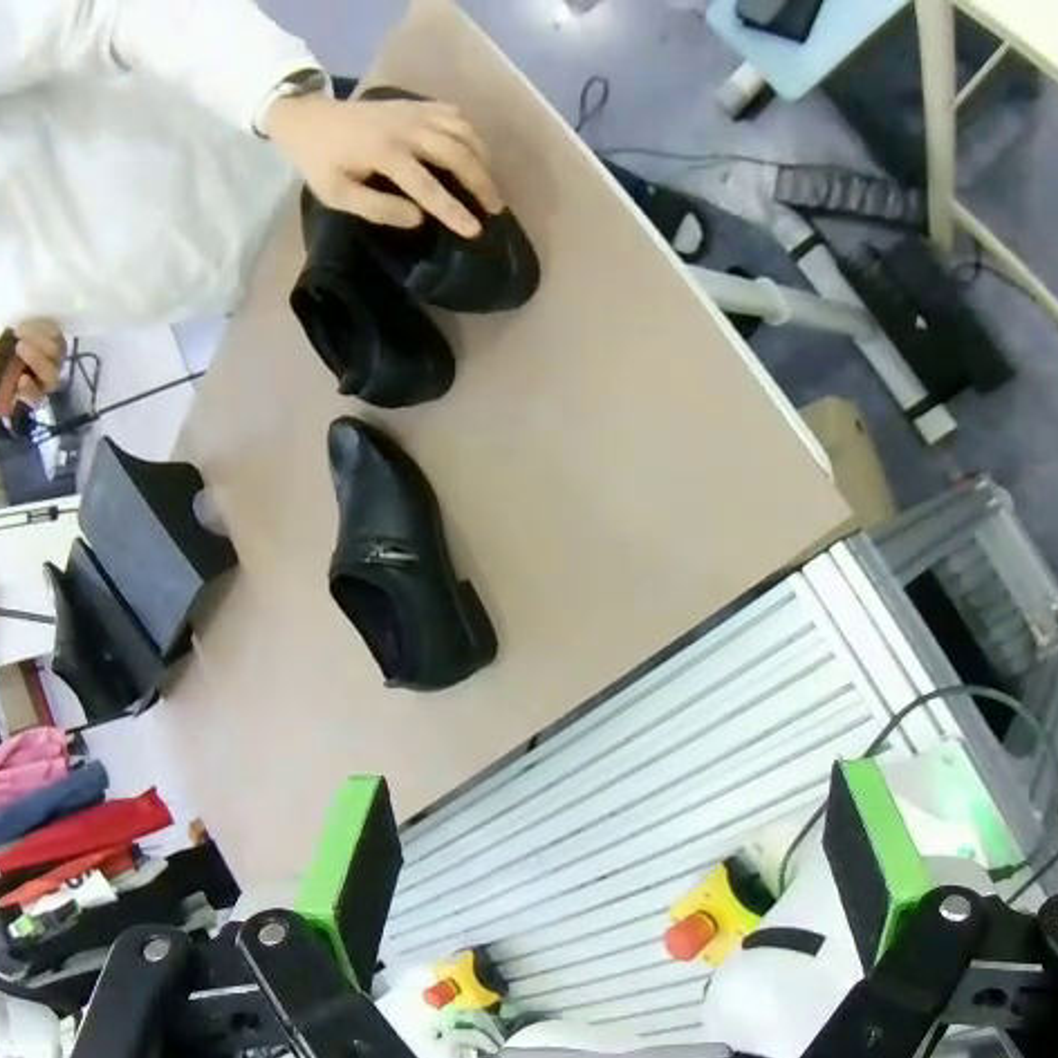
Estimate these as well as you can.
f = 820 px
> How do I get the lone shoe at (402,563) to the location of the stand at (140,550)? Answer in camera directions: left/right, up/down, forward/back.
left by 43.9 centimeters; up by 1.4 centimeters; forward by 29.6 centimeters
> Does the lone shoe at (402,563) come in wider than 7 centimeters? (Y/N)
Y
